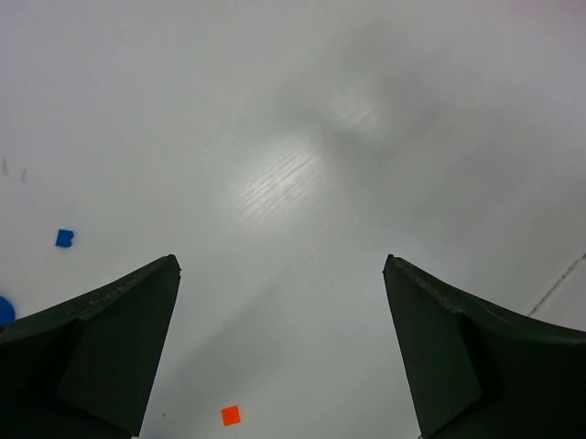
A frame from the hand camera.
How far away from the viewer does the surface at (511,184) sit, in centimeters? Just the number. 42.3
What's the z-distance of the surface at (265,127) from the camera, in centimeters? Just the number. 37.3
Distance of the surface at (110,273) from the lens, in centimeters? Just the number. 33.8
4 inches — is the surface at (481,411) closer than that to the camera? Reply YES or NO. YES.
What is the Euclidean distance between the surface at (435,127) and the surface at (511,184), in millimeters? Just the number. 116
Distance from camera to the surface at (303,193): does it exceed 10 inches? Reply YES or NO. YES.
